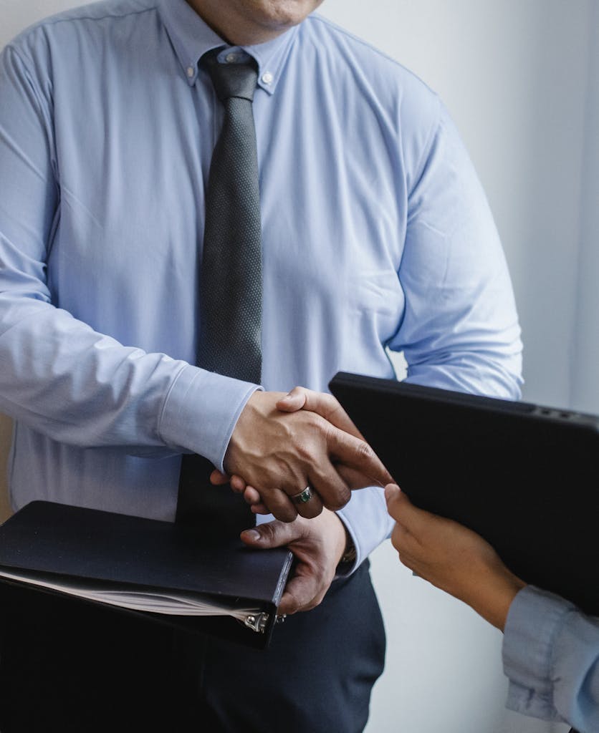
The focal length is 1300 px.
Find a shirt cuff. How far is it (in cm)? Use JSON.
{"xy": [533, 650], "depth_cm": 112.6}
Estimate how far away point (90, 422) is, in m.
1.39
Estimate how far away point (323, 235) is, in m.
1.47
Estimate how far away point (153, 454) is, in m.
1.42
